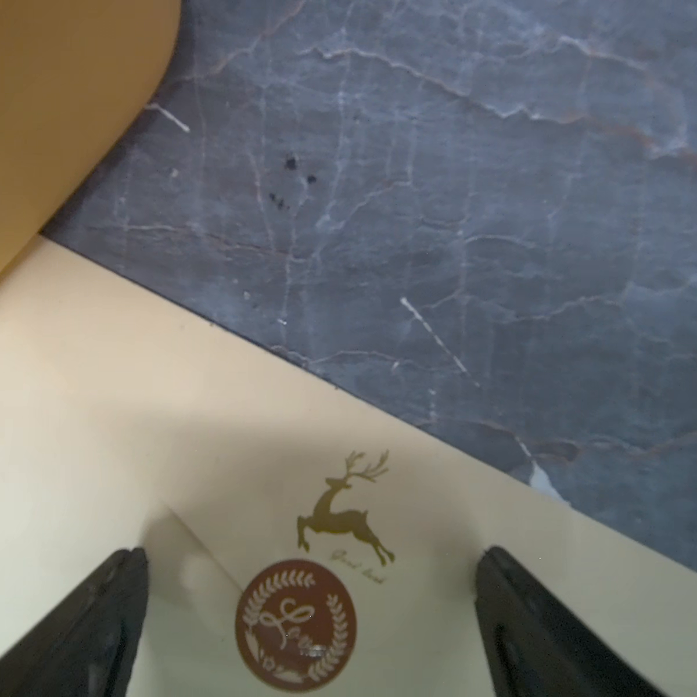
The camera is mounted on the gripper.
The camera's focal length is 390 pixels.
Input: From the camera's viewpoint, would 'go right of the beige envelope' be a good hint for finding the brown round seal?
Output: yes
Input: To slide the beige envelope away from the brown round seal, which way do I push it, left or right, from the camera's view?
Output: left
